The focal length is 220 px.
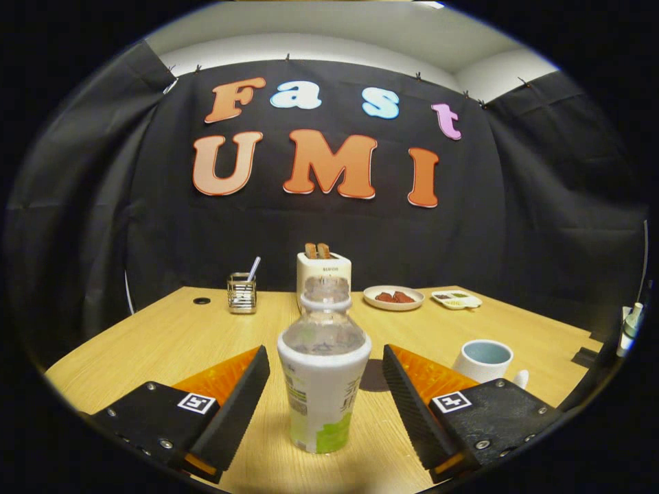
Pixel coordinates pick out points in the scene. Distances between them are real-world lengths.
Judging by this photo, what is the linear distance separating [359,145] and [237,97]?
23.87 inches

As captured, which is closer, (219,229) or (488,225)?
(219,229)

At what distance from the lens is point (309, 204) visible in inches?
29.72

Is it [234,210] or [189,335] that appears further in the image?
[234,210]

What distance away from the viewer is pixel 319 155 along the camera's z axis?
750mm

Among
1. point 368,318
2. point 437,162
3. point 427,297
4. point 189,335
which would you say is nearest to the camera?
point 189,335

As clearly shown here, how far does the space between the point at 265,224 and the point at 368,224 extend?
361mm

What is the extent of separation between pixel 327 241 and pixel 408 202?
1.173 ft

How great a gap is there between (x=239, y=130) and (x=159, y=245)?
23.74 inches

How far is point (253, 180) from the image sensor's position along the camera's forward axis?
728 mm

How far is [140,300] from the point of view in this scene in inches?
24.76

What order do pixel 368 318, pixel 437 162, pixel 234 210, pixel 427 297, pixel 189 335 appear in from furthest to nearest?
pixel 437 162 → pixel 234 210 → pixel 427 297 → pixel 368 318 → pixel 189 335

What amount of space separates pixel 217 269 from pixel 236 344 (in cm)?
48.9

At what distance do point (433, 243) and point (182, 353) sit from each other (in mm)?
906

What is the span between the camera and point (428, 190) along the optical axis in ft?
2.74

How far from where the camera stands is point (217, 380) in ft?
0.30

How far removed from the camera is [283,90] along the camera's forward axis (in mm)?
739

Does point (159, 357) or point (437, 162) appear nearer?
point (159, 357)

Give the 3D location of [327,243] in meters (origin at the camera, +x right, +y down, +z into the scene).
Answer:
(-0.006, -0.012, 0.771)

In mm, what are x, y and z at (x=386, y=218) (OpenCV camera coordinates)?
(207, -121, 801)

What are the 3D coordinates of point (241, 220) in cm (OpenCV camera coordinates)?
(-30.2, -10.7, 73.3)

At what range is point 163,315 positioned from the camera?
39.0cm

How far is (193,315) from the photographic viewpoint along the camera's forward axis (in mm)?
424
